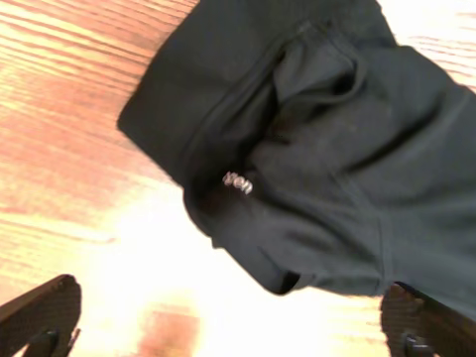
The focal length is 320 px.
Does the ray from the fingers go within 3 centimetres of the black fabric seen at (286, 98)?
nope
How far ahead along the tool axis is the black fabric seen at (286, 98) from the TCP? No need to be exact. Use a full sentence.
Along the tool axis, the black fabric seen at (286, 98) sits beyond the tool tip by 16 centimetres.
